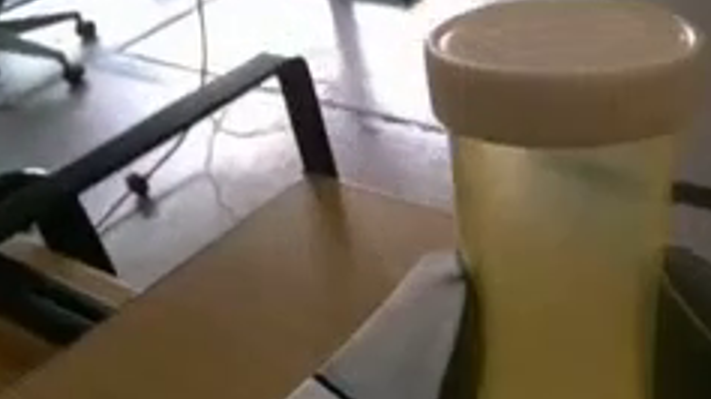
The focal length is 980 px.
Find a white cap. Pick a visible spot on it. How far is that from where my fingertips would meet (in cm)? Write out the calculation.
Where the fingertips would meet: at (567, 291), depth: about 10.9 cm
White cap: at (556, 73), depth: about 8.2 cm
Ahead = object depth - fingertip depth = 8.2 - 10.9 = -2.7 cm
Right of the fingertips: about -0.4 cm
Down from the fingertips: about -2.3 cm
Straight-line distance = sqrt(ahead^2 + right^2 + down^2) = sqrt((-2.7)^2 + (-0.4)^2 + (-2.3)^2) = 3.6 cm
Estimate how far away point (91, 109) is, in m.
2.81
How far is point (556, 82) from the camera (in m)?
0.08
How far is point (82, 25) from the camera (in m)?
3.30
